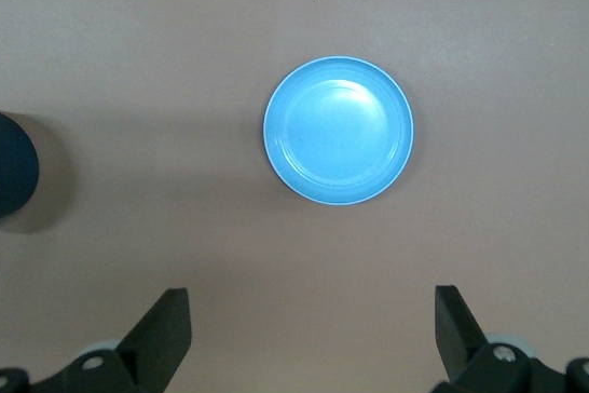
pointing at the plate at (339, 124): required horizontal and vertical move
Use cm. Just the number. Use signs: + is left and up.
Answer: [-1.4, +3.6]
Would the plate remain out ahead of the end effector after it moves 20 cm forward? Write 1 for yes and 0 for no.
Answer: 1
